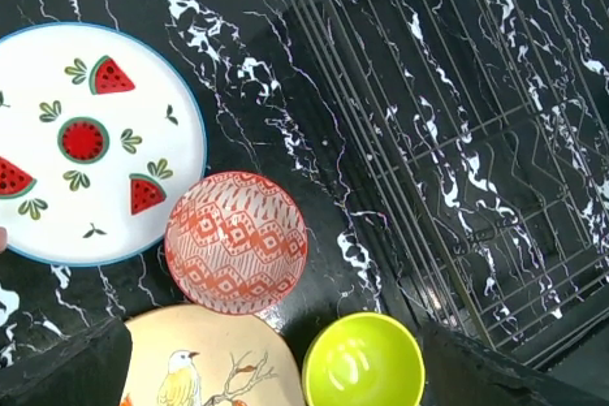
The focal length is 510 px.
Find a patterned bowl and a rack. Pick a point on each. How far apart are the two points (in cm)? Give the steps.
Patterned bowl: pixel (237, 240), depth: about 43.0 cm
Rack: pixel (478, 133), depth: about 55.2 cm
Offset across the image: about 27.9 cm
Depth offset = 55.2 - 43.0 = 12.2 cm
Distance = sqrt(offset across the image^2 + depth offset^2) = sqrt(27.9^2 + 12.2^2) = 30.5 cm
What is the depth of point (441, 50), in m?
0.544
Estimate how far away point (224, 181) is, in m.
0.418
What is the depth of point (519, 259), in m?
0.557
